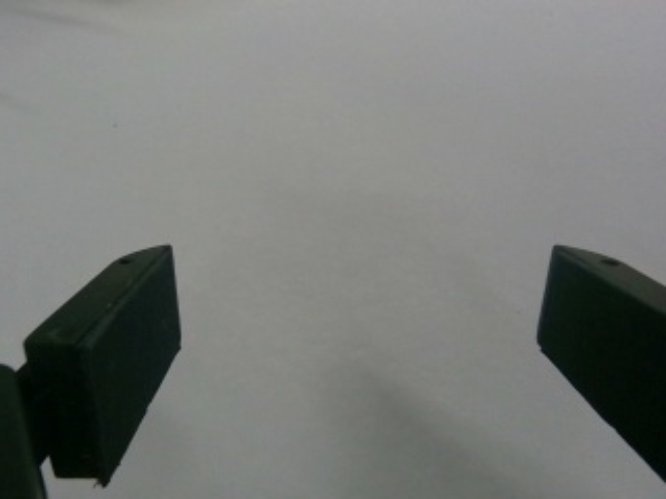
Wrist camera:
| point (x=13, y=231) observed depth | 17.2 centimeters |
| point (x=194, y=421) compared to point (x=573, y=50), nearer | point (x=194, y=421) |
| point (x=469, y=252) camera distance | 17.4 centimeters |
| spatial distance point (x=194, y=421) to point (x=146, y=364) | 6.1 centimeters |
